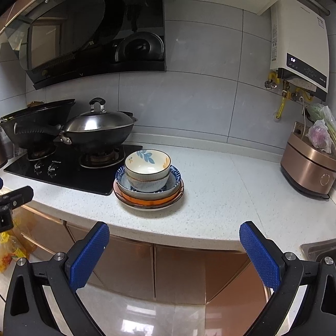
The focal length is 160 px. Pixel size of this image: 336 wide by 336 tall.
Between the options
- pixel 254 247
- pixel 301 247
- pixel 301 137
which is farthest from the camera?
pixel 301 137

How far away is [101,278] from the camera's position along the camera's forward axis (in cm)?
60.1

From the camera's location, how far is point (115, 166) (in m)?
0.565

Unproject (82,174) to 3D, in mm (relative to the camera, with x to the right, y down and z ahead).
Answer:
(-300, 20, 507)

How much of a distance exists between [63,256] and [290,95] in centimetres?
93.1

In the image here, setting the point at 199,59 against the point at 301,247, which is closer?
the point at 301,247

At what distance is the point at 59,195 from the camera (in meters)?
0.402

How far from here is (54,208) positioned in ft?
1.171

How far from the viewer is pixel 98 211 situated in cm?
36.9

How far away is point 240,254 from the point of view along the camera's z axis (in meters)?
0.354

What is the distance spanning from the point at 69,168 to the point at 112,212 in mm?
309

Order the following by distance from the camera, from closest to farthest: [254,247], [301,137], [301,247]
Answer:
[254,247]
[301,247]
[301,137]

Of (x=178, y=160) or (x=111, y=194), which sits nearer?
(x=111, y=194)

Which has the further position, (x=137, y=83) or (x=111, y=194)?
(x=137, y=83)

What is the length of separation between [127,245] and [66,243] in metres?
0.290

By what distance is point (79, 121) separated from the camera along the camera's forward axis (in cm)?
45.6

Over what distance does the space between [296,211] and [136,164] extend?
0.552m

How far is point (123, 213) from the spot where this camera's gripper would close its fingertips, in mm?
280

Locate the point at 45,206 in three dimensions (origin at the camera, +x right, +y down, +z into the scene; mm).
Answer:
(-364, 107, 362)

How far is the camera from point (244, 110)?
0.687 metres

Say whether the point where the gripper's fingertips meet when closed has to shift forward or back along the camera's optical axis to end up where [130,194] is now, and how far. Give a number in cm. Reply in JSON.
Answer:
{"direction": "forward", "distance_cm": 22.7}

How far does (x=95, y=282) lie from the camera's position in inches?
26.36

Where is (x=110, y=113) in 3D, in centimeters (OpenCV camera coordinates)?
(-19.9, -18.7, 50.3)

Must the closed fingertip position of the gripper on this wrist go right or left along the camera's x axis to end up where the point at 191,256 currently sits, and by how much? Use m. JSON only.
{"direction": "right", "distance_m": 0.057}

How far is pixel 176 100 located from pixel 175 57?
0.216 m

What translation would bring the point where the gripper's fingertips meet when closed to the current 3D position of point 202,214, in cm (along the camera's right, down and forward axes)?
(8.2, 7.6, 26.3)

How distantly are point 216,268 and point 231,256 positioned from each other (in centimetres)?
8.5
